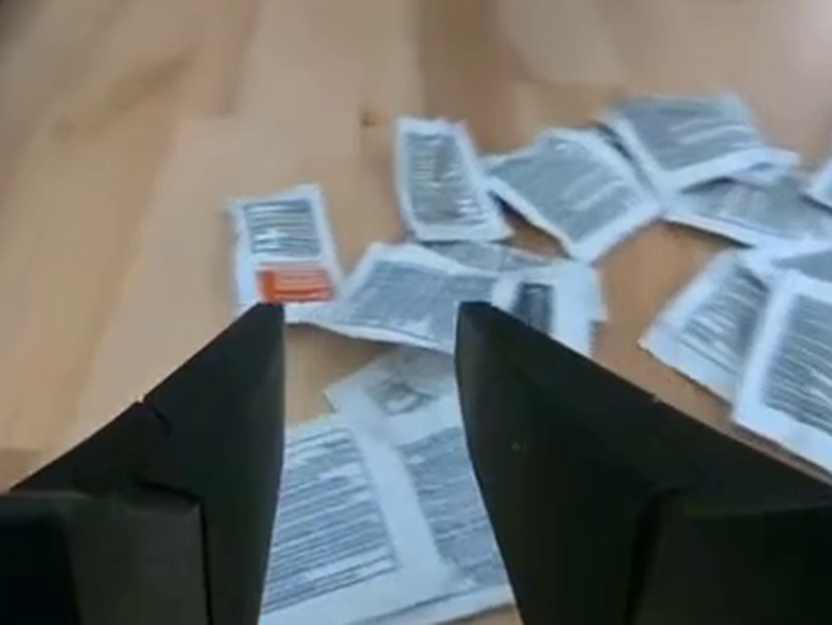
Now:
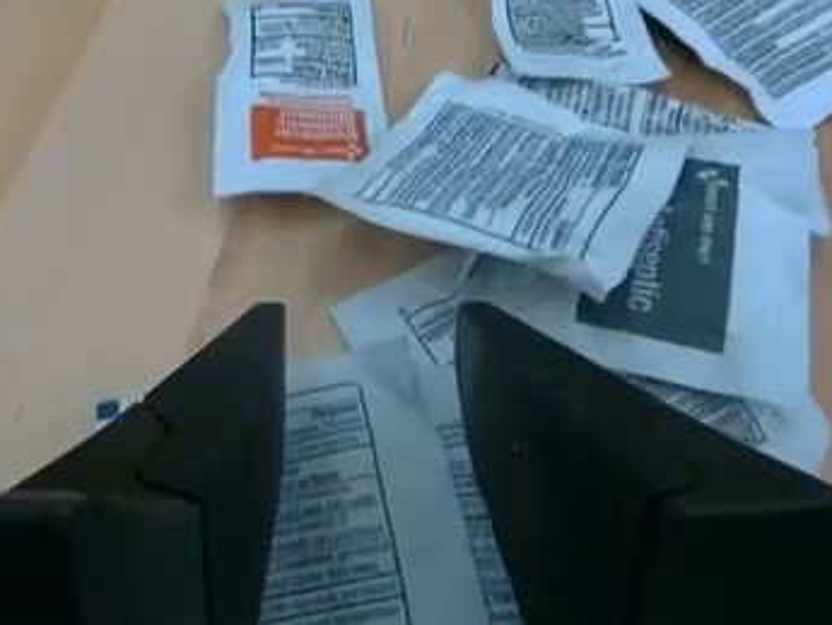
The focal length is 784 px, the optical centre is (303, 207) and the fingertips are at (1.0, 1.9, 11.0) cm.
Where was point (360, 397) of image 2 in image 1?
[349, 435]
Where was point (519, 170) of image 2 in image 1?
[427, 297]
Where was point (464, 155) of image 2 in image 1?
[393, 291]
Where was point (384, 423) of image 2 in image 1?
[365, 449]
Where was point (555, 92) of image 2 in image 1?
[444, 249]
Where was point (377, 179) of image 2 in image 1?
[343, 310]
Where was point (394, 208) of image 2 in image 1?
[356, 326]
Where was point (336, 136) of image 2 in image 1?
[313, 286]
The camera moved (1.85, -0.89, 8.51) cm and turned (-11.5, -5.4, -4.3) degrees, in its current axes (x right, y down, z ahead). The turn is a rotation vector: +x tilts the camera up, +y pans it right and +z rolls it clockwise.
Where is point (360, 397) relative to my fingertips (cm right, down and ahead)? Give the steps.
In image 1: (349, 435)
Lens distortion: small
Without the rotation = (349, 435) rotated by (11.5, 5.4, 4.3) degrees = (410, 278)
Disparity in y = 278 - 397 = -119 px
Pixels from centre = 278 - 207 = 71 px
Depth = (focal length · move down - pixels from centre · move ahead) / disparity = (784 · (-0.89) - 71 · 8.51) / (-119) = (-697.76 - 604.21) / (-119) = -1301.97 / (-119) = 10.9 cm
Right of the camera = (x - centre x) · depth / focal length = (360 - 303) · 10.9 / 784 = 0.8 cm
Down from the camera = (y - centre y) · depth / focal length = (397 - 207) · 10.9 / 784 = 2.6 cm
Offset = (right, down, depth) - fingertips = (0.8, 2.6, 10.9) - (1.0, 1.9, 11.0) = (-0.2, 0.7, -0.1) cm
Would the fingertips close on that exact spot? yes
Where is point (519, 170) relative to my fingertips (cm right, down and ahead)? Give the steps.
In image 1: (427, 297)
Lens distortion: small, but the parallax is too slight for a reliable depth
Depth by eye ≈ 12.8 cm
Right of the camera = (x - centre x) · depth / focal length = (519 - 303) · 12.8 / 784 = 3.5 cm
Down from the camera = (y - centre y) · depth / focal length = (170 - 207) · 12.8 / 784 = -0.6 cm
Offset = (right, down, depth) - fingertips = (3.5, -0.6, 12.8) - (1.0, 1.9, 11.0) = (2.5, -2.5, 1.8) cm
Would the fingertips close on that exact spot? no
